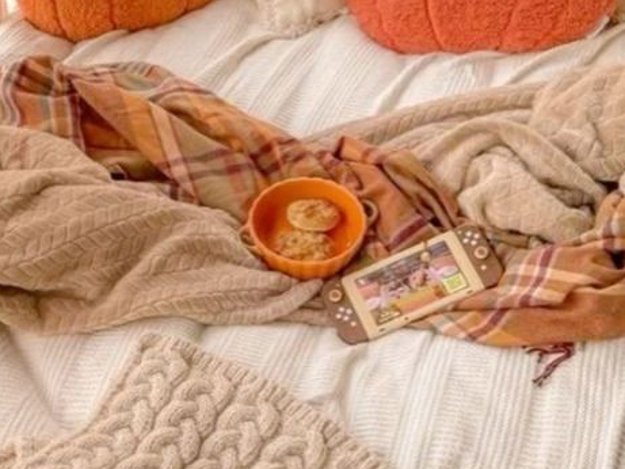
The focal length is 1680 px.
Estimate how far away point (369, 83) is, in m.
2.331
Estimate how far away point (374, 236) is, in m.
2.053
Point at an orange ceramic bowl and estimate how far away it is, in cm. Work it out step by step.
Location: (278, 224)
Opposite edges: (247, 222), (368, 225)
Size in the image = sqrt((368 - 247)^2 + (225 - 222)^2) = 121 px
True size ≈ 15.0 cm
Distance from the camera = focal length * true size / size in the image = 1680 * 15.0 / 121 = 208.3 cm
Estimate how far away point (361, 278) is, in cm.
200.9
